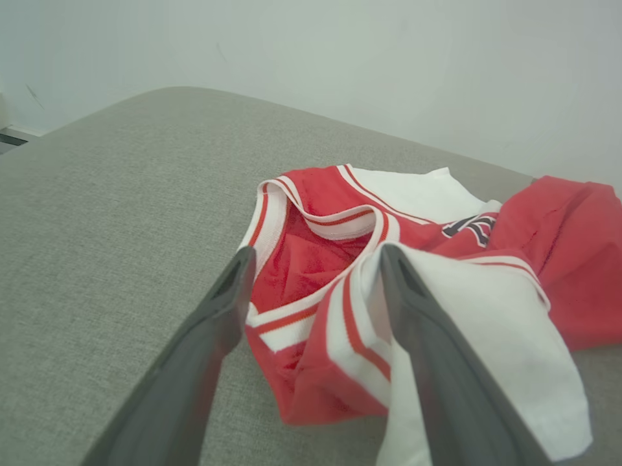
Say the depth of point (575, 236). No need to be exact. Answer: Around 215 millimetres.
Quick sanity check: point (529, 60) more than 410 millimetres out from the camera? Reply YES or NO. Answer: YES.
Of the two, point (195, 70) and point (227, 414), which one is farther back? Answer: Point (195, 70).
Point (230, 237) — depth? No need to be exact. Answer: Around 223 millimetres.
